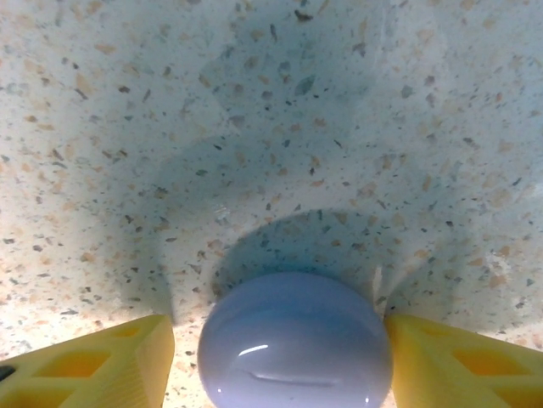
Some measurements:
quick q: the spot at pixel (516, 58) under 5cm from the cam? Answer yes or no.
no
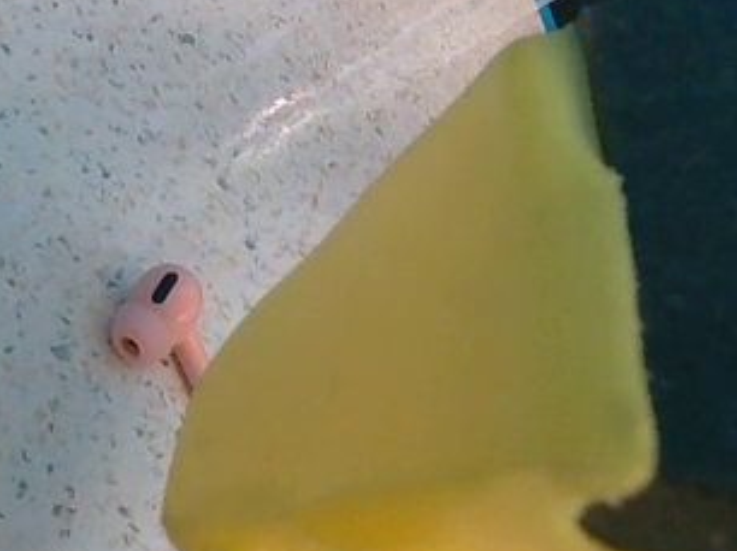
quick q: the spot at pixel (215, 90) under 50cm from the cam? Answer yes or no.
yes
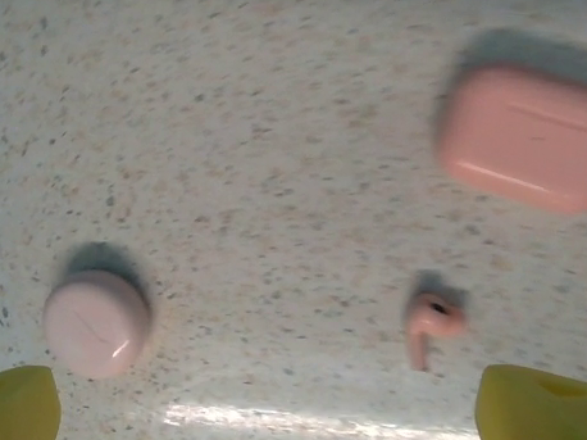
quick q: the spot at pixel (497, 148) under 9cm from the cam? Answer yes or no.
no
